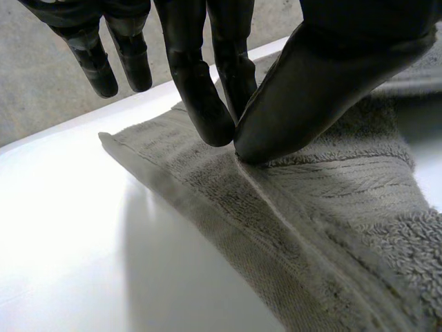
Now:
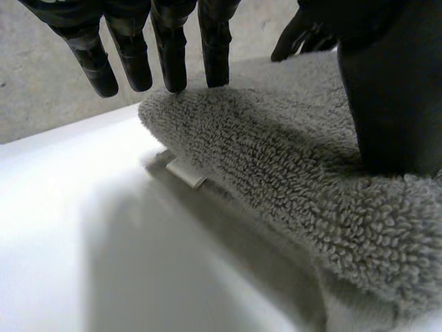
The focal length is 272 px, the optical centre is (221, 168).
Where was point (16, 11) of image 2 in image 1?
out of view
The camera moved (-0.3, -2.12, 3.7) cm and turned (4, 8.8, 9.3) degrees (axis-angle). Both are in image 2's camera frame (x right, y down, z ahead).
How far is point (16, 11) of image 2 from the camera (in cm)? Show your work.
Same point in image 1: out of view, so can't triangulate
Depth by eye ~ 47.2 cm
